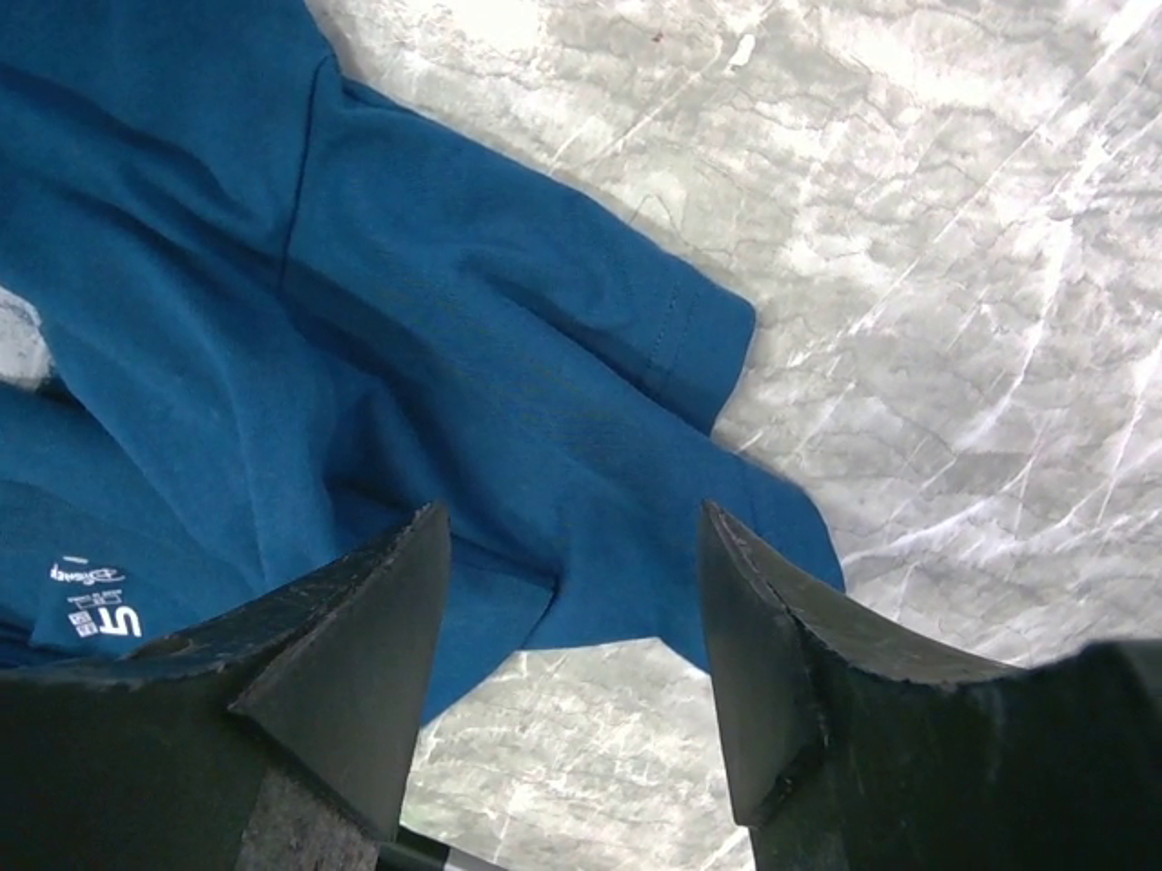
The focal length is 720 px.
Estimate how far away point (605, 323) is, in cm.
18.7
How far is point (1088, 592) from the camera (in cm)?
21.2
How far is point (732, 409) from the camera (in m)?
0.204
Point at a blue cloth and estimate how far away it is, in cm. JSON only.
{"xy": [329, 318], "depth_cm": 20.3}
